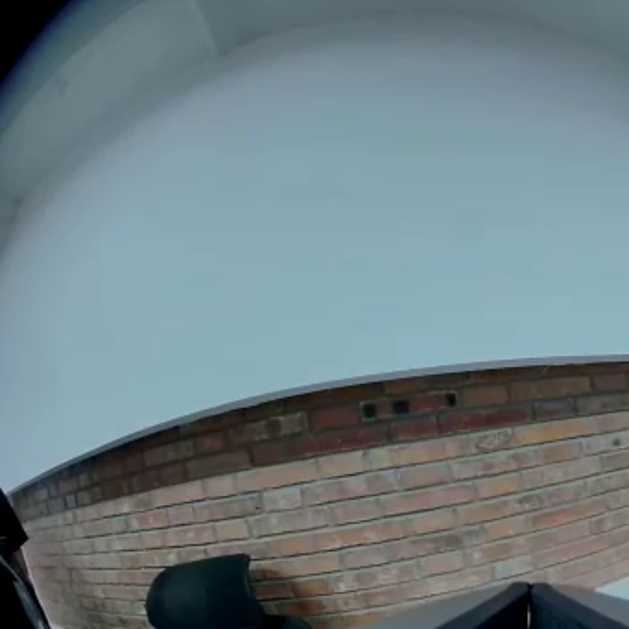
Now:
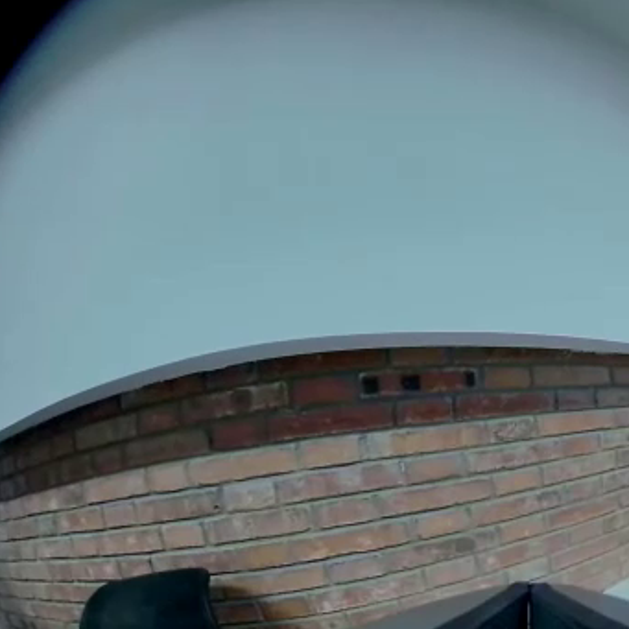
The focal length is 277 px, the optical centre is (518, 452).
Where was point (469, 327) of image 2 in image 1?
[432, 363]
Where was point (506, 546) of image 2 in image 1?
[491, 543]
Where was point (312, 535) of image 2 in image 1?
[330, 530]
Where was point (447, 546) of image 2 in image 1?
[438, 542]
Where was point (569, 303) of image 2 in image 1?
[525, 327]
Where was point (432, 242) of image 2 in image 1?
[398, 294]
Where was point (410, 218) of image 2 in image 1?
[379, 276]
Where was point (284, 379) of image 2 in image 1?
[304, 409]
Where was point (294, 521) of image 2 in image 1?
[316, 518]
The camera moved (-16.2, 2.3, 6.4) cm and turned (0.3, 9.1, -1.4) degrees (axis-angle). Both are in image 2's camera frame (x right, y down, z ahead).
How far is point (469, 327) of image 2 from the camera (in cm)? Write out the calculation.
Match in image 1: (432, 363)
Lens distortion: too large to triangulate
Depth by eye: about 41.1 cm
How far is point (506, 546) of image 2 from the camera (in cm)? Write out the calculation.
Match in image 1: (491, 543)
Lens distortion: small
Without the rotation = (491, 543) rotated by (-0.3, -9.1, 1.4) degrees = (443, 546)
Disparity in x = 443 - 506 = -63 px
Pixels from centre = 443 - 518 = -75 px
Depth = (focal length * move right - pixels from centre * move ahead) / disparity = (277 * (-16.2) - (-75) * 6.4) / (-63) = (-4487.4 - (-480)) / (-63) = -4007.4 / (-63) = 63.6 cm
